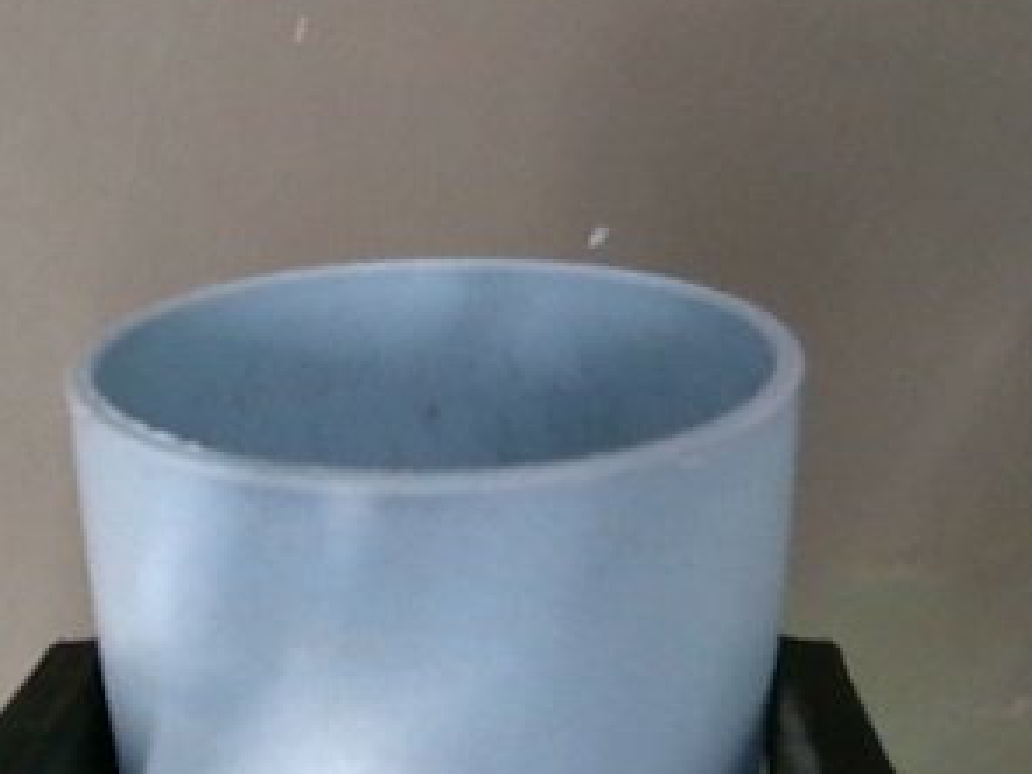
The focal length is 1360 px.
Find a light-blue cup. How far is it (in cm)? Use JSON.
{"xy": [439, 523], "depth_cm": 10.9}
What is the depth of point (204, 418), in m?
0.164
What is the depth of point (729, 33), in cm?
53.1
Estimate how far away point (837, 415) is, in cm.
64.8
